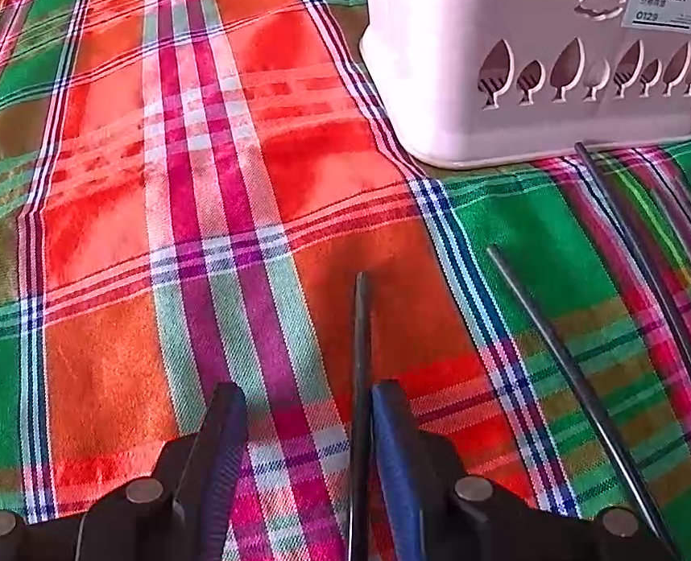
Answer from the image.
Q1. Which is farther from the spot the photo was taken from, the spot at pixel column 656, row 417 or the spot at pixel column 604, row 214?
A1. The spot at pixel column 604, row 214.

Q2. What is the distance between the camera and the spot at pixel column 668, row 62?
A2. 14.5 cm.

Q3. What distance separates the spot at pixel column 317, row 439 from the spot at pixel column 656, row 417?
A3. 9.8 cm.

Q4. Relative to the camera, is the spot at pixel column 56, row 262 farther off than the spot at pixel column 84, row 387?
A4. Yep.

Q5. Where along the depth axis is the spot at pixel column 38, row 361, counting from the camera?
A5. 13.2 cm.

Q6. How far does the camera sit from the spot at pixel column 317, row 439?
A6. 12.1 cm.

